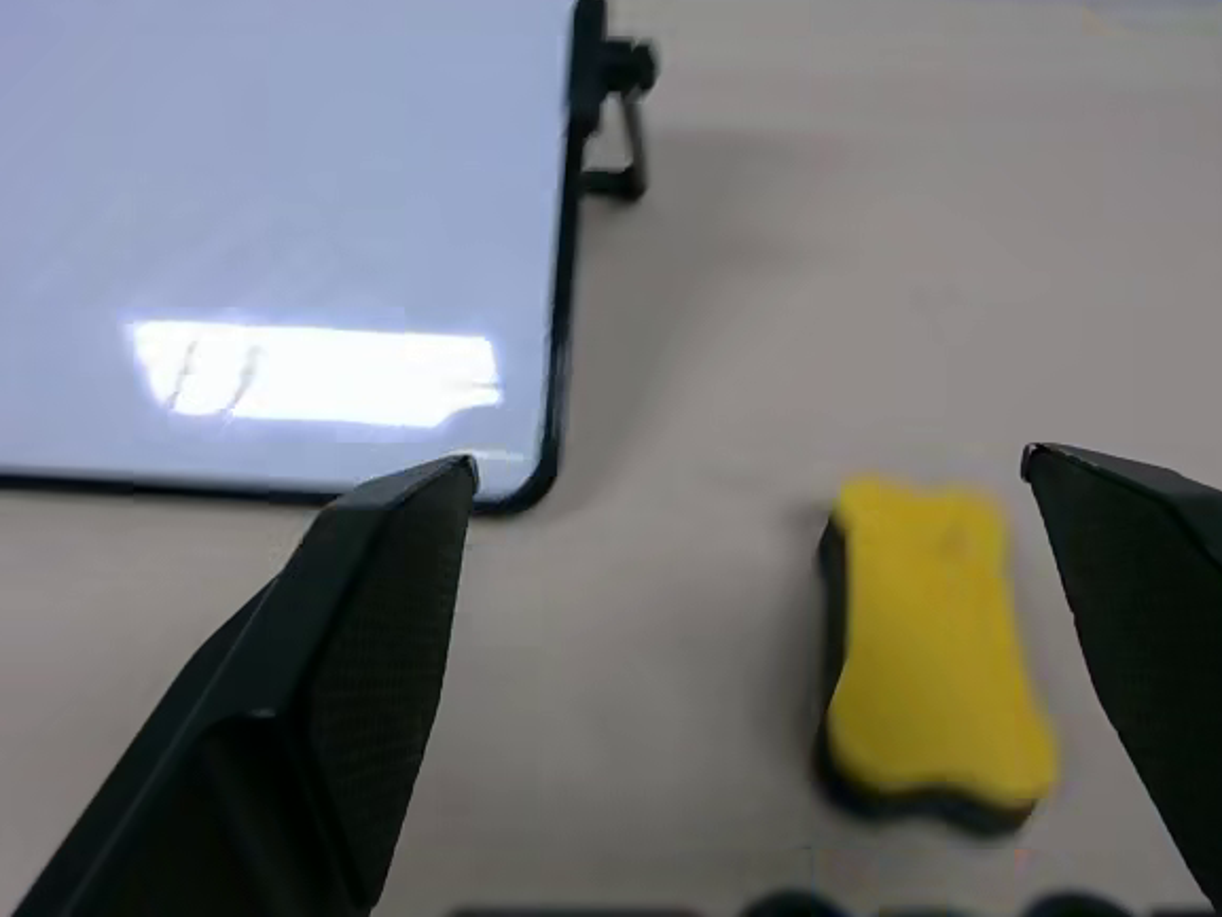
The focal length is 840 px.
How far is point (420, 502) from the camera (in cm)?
8.4
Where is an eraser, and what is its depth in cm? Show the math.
Pixel: (930, 644)
Opposite edges: (934, 817), (941, 489)
Size in pixels = sqrt((941 - 934)^2 + (817 - 489)^2) = 328 px
Real size ≈ 7.2 cm
Distance = focal length * real size / size in pixels = 840 * 7.2 / 328 = 18.4 cm
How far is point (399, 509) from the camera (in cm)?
7.9
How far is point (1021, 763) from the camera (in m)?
0.16
